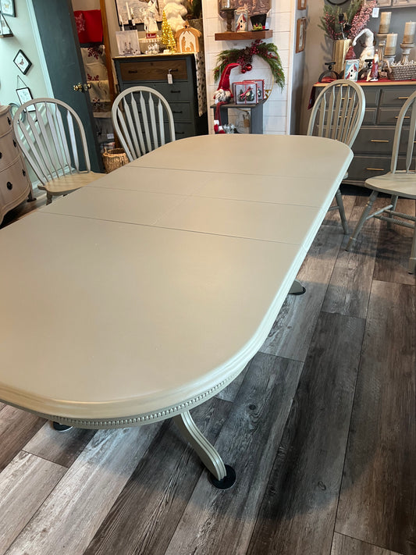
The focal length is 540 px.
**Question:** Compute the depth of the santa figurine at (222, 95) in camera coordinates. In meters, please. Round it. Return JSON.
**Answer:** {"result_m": 3.8}

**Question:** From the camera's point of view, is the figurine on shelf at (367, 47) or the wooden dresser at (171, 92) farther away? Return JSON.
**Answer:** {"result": "wooden dresser"}

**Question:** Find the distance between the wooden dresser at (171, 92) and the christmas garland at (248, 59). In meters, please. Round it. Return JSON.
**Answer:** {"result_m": 0.8}

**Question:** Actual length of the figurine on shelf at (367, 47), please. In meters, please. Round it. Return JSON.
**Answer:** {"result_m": 0.3}

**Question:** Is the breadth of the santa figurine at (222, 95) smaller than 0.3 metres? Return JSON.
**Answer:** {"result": true}

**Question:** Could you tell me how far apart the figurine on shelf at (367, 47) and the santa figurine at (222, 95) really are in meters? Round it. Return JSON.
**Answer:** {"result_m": 1.0}

